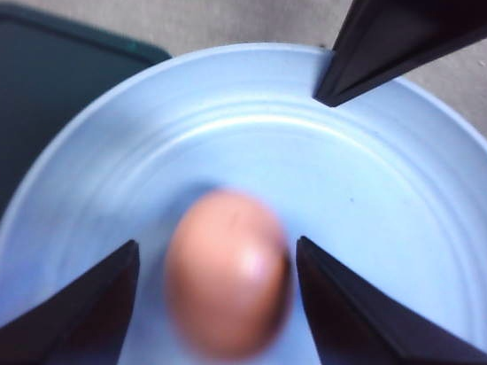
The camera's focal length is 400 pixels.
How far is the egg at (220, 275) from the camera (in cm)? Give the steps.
Actual size ≈ 3.8 cm
Opposite edges: (165, 275), (289, 275)
Apparent size = 289 - 165 = 124 px
Depth = focal length · actual size / apparent size = 400 · 3.8 / 124 = 12.3 cm
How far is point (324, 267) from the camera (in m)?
0.10
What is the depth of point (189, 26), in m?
0.29
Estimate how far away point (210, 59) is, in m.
0.14
